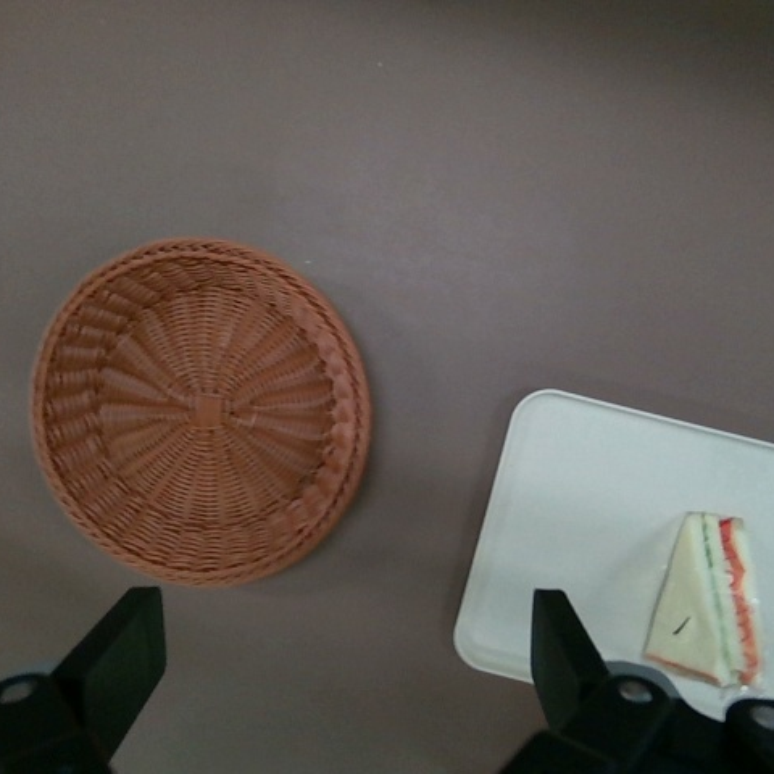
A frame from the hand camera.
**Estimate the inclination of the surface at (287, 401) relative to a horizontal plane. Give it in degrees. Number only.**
3

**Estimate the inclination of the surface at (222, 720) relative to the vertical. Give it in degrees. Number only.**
90

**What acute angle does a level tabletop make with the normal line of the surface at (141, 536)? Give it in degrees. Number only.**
35

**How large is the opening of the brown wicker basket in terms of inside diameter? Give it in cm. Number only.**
27

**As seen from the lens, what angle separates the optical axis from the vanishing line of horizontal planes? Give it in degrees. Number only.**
84

